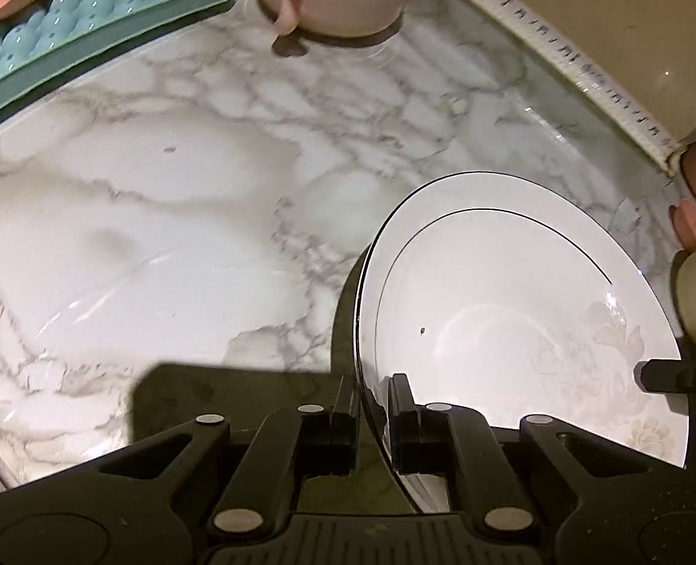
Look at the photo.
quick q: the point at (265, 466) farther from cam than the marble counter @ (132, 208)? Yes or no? No.
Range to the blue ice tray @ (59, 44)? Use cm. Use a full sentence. In camera coordinates, the blue ice tray @ (59, 44) has a depth of 20.0 cm.
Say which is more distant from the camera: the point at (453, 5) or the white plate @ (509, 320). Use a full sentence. Of the point at (453, 5) and the white plate @ (509, 320), the camera is farther from the point at (453, 5).
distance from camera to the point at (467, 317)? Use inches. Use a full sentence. In this image, the depth of the point at (467, 317) is roughly 8.3 in.
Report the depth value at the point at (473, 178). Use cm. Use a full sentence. The point at (473, 178) lies at roughly 21.6 cm from the camera.
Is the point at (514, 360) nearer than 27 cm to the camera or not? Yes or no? Yes.
